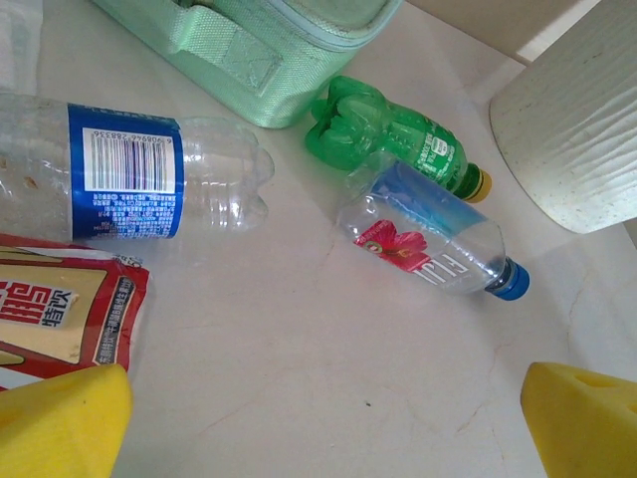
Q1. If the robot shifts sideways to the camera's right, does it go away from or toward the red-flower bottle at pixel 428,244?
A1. toward

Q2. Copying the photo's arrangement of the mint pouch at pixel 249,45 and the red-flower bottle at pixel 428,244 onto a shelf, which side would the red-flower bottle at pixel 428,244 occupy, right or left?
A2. right

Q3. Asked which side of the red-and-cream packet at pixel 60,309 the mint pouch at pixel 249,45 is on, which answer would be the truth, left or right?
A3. right

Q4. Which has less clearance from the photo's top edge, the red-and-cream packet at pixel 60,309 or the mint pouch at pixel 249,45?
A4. the mint pouch

